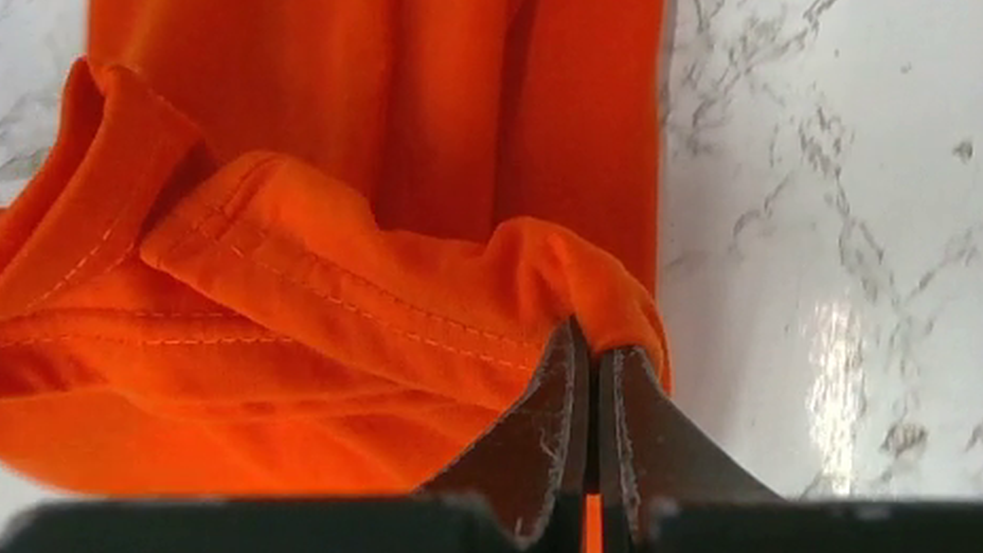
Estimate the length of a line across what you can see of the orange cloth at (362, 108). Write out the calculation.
Actual size: about 14.0 cm
Edges: (64, 108), (655, 108)
Apparent size = 655 - 64 = 591 px
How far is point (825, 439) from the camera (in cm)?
23.5
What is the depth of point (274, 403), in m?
0.169
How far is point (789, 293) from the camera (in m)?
0.235
